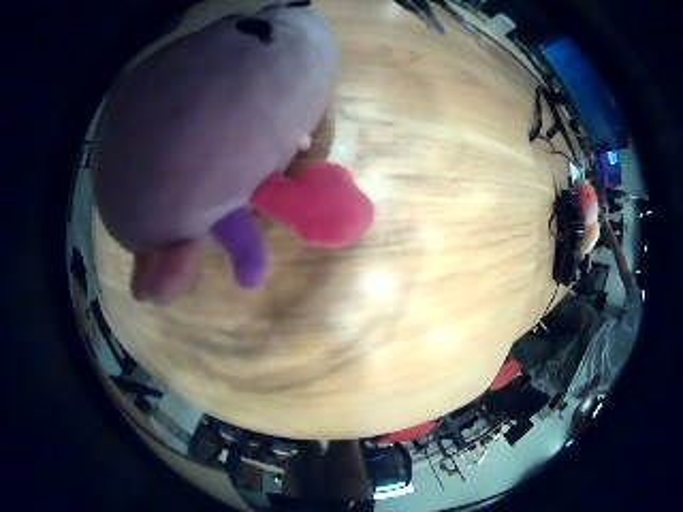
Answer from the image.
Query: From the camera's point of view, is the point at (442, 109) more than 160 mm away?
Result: no
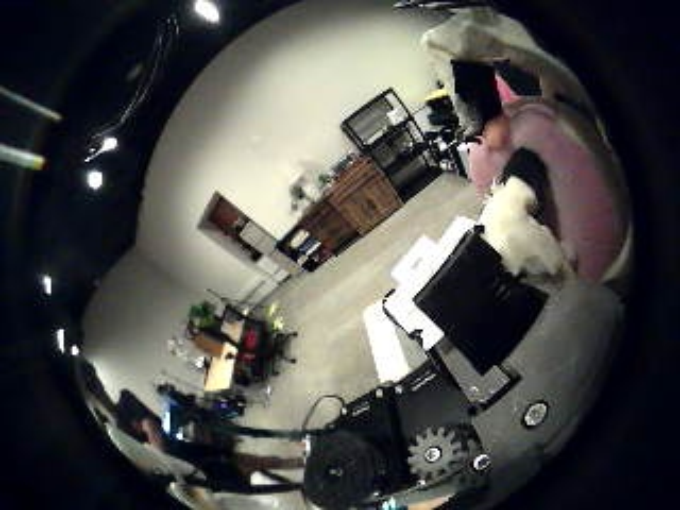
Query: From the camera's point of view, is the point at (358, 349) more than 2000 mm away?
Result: no
